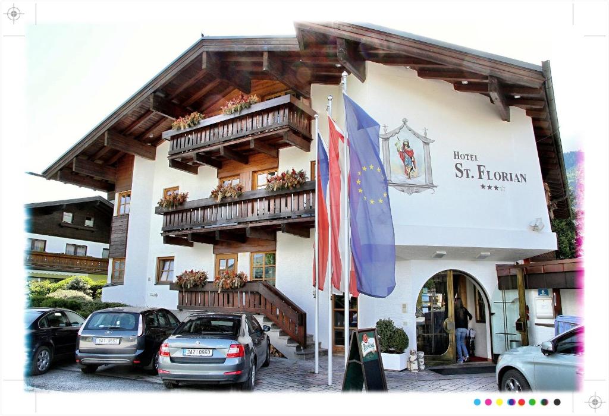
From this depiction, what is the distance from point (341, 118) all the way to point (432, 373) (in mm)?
7654

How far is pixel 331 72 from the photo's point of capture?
1368cm

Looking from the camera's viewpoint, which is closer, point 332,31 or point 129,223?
point 332,31

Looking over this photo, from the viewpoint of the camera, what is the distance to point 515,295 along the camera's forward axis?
1194 cm

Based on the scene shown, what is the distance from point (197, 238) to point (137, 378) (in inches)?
282

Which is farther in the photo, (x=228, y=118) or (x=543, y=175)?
(x=543, y=175)

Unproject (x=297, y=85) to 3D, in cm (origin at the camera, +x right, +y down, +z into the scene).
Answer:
(-23, -387, 1398)

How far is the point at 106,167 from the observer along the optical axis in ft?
69.3

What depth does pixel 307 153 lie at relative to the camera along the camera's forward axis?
1477 cm

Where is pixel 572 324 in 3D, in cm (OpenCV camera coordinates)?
(548, 238, 909)

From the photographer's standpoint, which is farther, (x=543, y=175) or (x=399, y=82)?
(x=543, y=175)

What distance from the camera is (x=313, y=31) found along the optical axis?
1138 cm

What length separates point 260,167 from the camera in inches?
638

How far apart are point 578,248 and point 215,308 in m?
17.4

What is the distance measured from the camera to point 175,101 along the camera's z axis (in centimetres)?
1731

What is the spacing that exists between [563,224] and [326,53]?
16.4 m

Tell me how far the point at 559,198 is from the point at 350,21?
13736 millimetres

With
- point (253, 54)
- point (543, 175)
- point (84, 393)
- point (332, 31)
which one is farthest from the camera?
point (543, 175)

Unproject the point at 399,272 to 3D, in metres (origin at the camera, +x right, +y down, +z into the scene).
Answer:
(2.45, 1.66, 11.46)

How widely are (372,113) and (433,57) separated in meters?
2.04

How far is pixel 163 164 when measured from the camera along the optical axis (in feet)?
63.8

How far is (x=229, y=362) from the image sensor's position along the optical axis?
7.70 metres

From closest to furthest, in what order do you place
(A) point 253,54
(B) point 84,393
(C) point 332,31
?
(B) point 84,393 < (C) point 332,31 < (A) point 253,54
